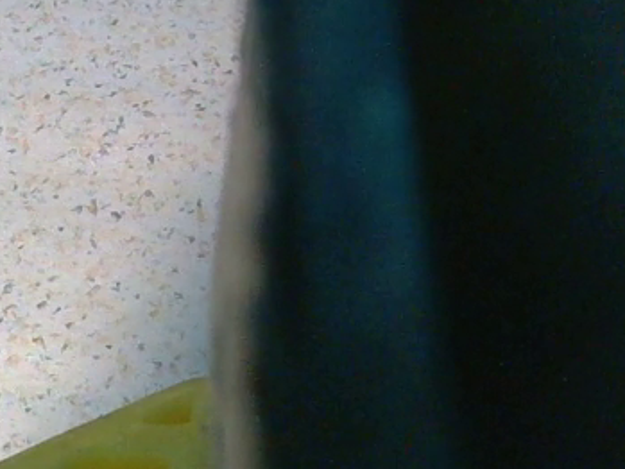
The depth of pixel (92, 138) is 0.26 m.
Pixel (95, 59) sits 0.27 m from the camera.
In this image, the depth of pixel (65, 400) is roughly 0.24 m.
From the lens, pixel (183, 255) is about 0.26 m away.
The camera is separated from pixel (197, 321) by 0.25 m.
The camera is separated from pixel (108, 93) by 0.27 m.
The vector from pixel (92, 138) to pixel (108, 93) has a length of 0.02 m.
